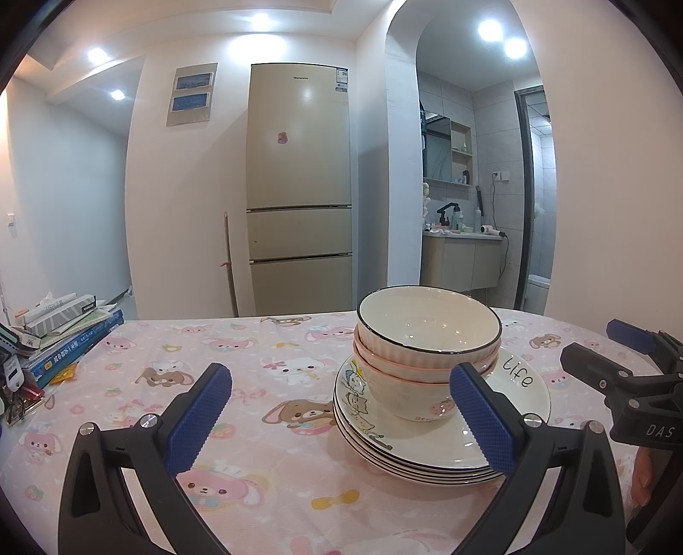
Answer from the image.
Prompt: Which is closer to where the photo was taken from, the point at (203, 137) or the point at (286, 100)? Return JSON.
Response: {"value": "point at (286, 100)"}

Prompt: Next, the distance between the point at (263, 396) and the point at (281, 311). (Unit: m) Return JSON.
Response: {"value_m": 1.06}

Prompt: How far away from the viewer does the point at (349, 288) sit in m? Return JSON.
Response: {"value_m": 1.39}

